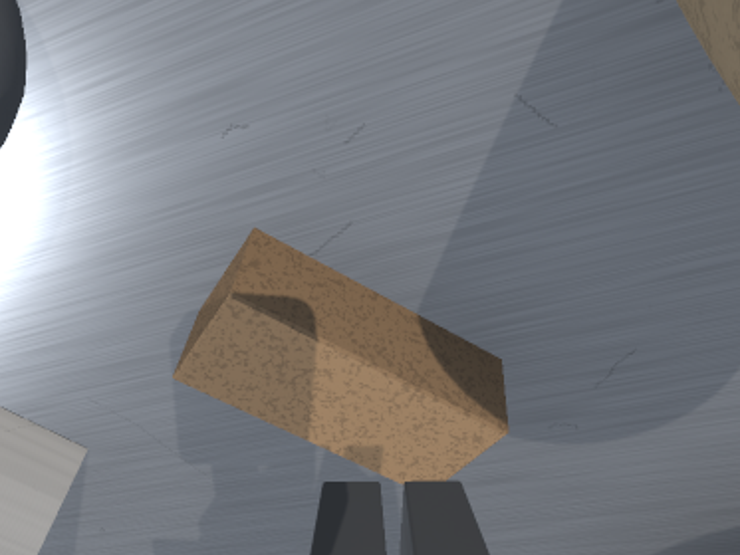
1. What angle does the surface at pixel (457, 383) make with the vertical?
0 degrees
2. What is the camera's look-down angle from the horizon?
50 degrees
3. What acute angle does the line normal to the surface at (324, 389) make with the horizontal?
90 degrees
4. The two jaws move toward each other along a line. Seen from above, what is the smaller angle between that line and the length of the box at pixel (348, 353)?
30 degrees
